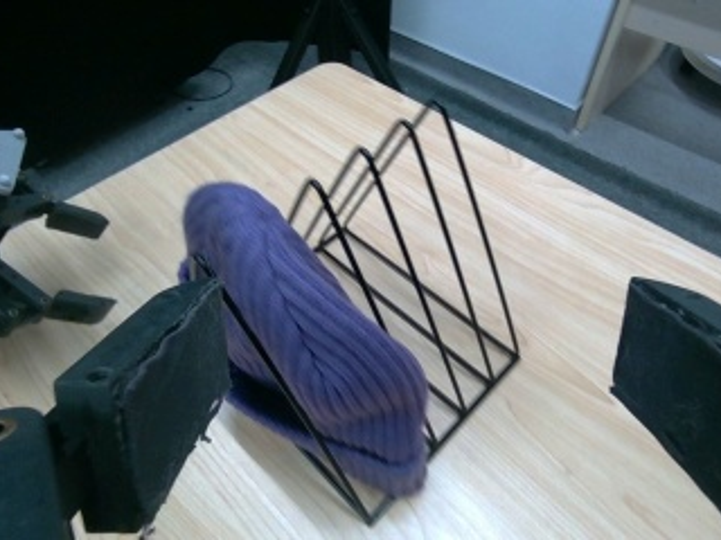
camera-nearest of the rack at <456, 259> and the surface at <672, 167> - The rack at <456, 259>.
distance camera to the hat at <321, 327> - 0.201 m.
depth reading for the surface at <318, 514> - 0.302 m.
the rack at <456, 259> ↔ the surface at <318, 86> distance - 0.385 m.
